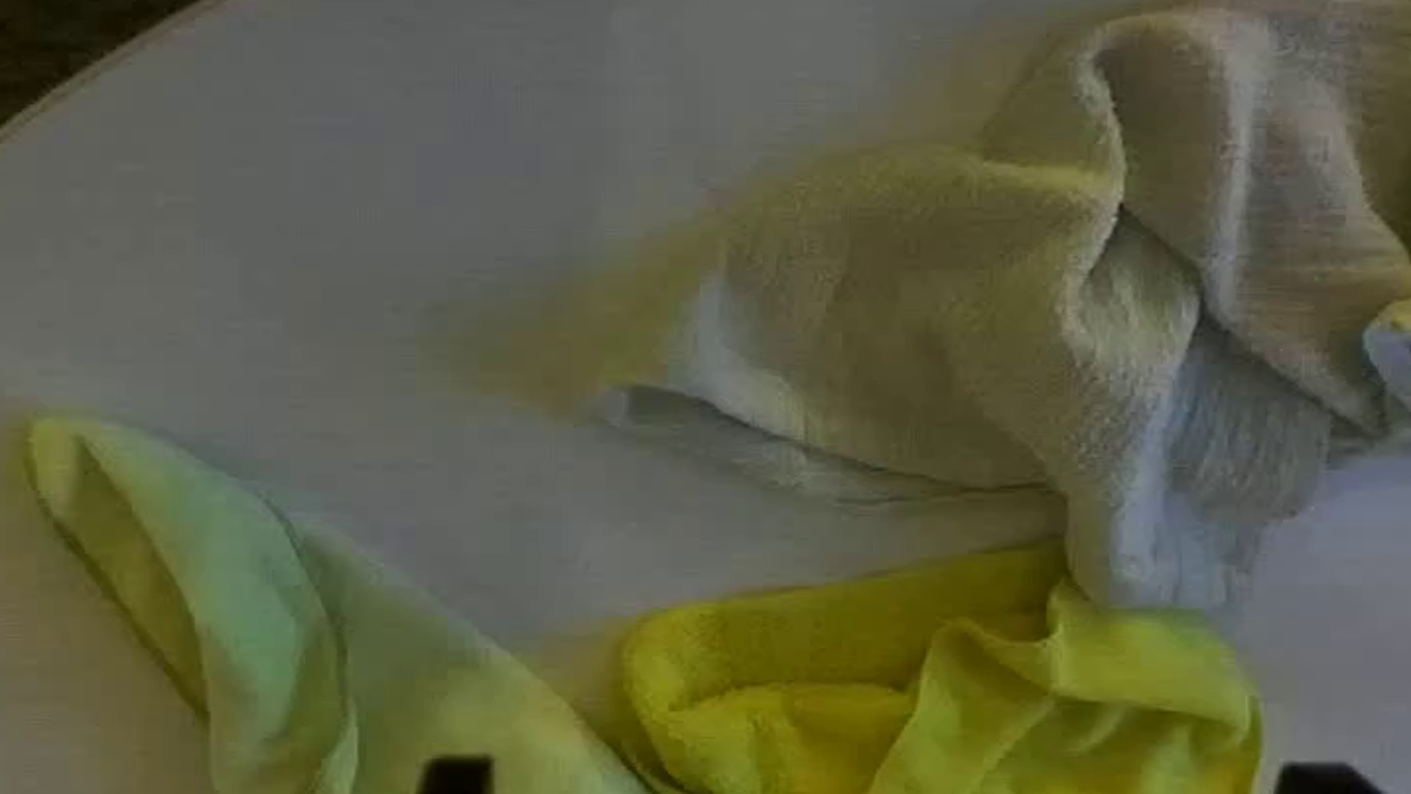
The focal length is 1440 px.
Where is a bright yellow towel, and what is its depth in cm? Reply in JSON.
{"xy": [968, 735], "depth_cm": 55.0}
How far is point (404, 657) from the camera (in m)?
0.538
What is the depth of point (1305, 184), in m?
0.441
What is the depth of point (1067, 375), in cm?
47.0
